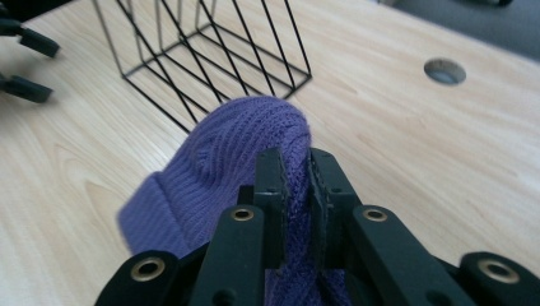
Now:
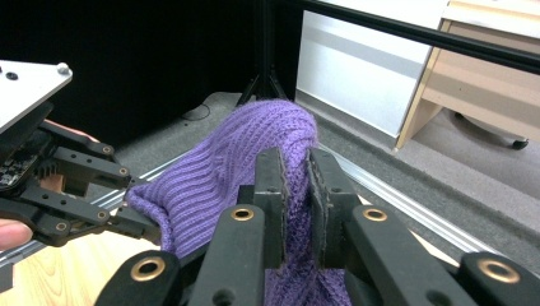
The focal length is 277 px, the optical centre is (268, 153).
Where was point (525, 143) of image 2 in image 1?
[510, 1]
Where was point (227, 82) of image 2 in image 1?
out of view
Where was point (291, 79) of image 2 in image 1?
out of view
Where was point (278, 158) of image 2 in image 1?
moved
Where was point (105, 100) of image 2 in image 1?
out of view
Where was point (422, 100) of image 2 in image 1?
out of view
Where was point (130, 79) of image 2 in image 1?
out of view
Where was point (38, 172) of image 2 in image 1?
out of view
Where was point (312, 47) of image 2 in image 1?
out of view
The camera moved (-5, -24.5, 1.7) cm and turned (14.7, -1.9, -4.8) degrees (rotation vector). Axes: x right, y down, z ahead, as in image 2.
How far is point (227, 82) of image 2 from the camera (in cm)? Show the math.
Match in image 1: out of view, so can't triangulate
Depth by eye ≈ 180.0 cm
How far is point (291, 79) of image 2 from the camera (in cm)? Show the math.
Match in image 1: out of view, so can't triangulate
Depth by eye ≈ 144.8 cm
